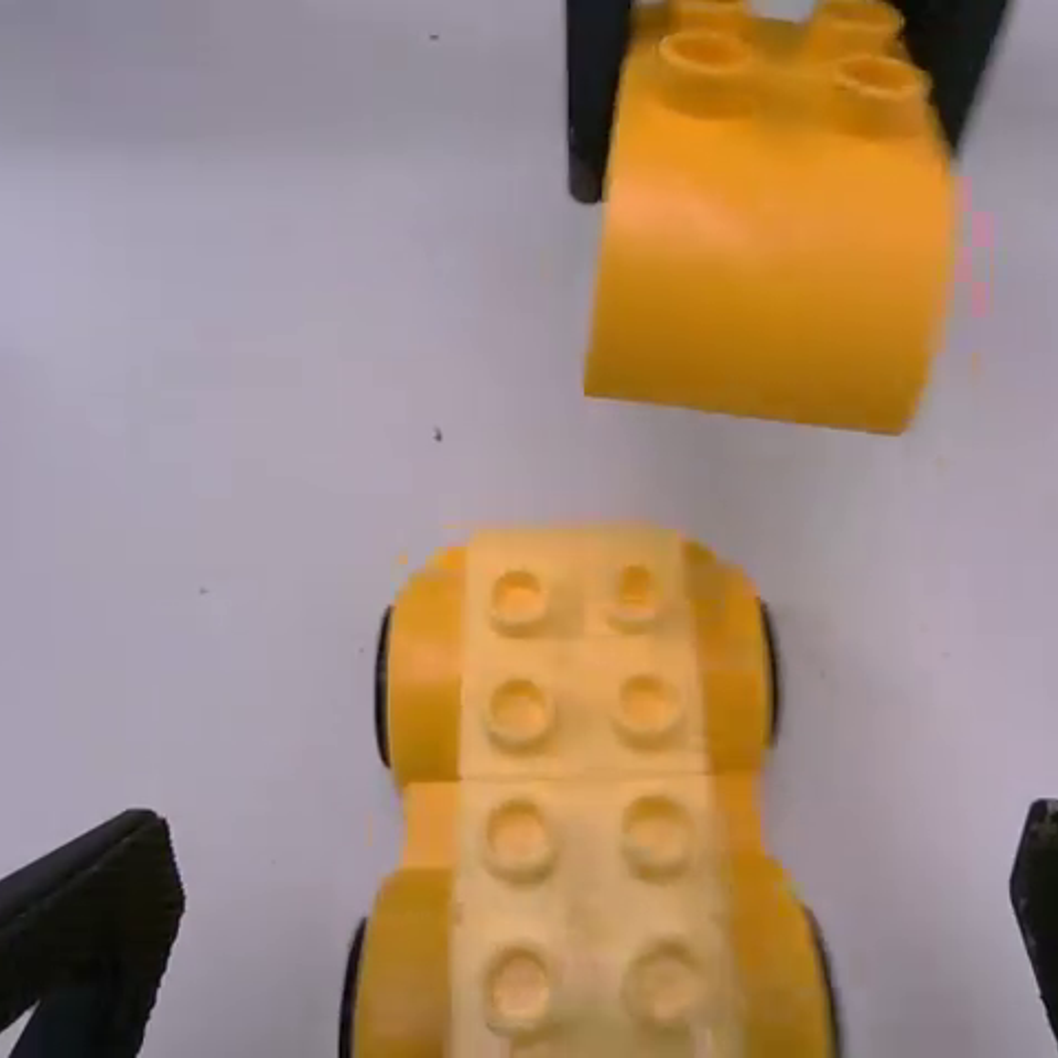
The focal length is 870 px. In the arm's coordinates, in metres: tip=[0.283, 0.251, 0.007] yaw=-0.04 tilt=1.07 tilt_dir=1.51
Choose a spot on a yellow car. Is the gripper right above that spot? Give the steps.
Yellow car: pixel (585, 772)
Going straight down, the gripper lands at: (591, 871)
Error right in the image ≈ -0.001 m
Error up in the image ≈ 0.012 m
Image right, in the arm's axes = (cos(yaw), sin(yaw)) = (cos(-0.04), sin(-0.04)) = (0.999, -0.040)
Image up, in the arm's axes = (-sin(yaw), cos(yaw)) = (0.040, 0.999)
Move = error right × image right + error up × image up = -0.001 × (0.999, -0.040) + 0.012 × (0.040, 0.999) = (-0.001, 0.012) m
Goal = tip + move = (0.283, 0.251) + (-0.001, 0.012) = (0.282, 0.263) m
Distance to move = √((-0.001)² + 0.012²) = 0.012 m
Lined up (within 0.02 m)? 0.012 < 0.02, so yes
